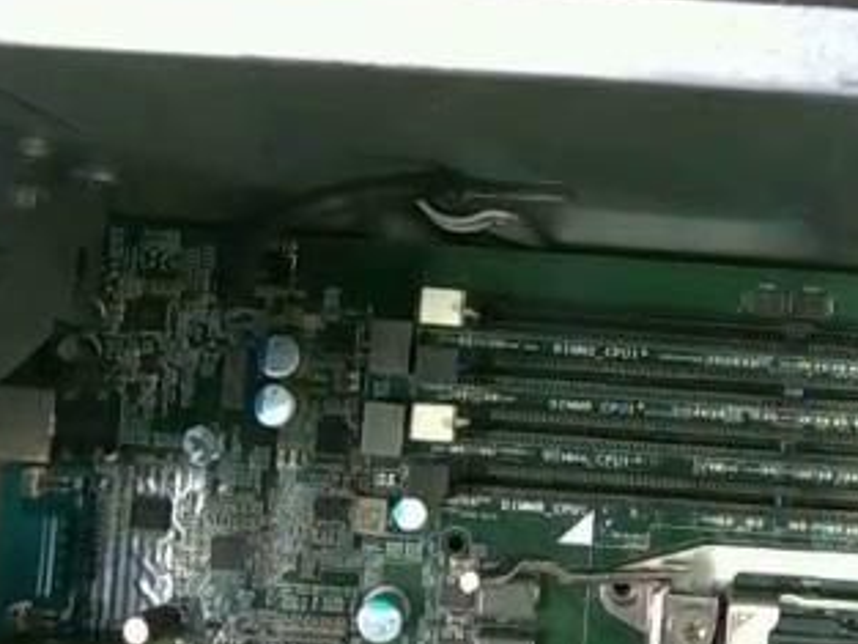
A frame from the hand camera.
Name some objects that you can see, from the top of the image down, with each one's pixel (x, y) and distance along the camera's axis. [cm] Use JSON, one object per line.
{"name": "cylindrical capacitor", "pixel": [278, 354], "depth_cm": 19.9}
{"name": "cylindrical capacitor", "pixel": [275, 406], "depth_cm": 19.9}
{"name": "cylindrical capacitor", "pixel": [409, 513], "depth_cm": 19.7}
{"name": "cylindrical capacitor", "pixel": [382, 617], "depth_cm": 19.6}

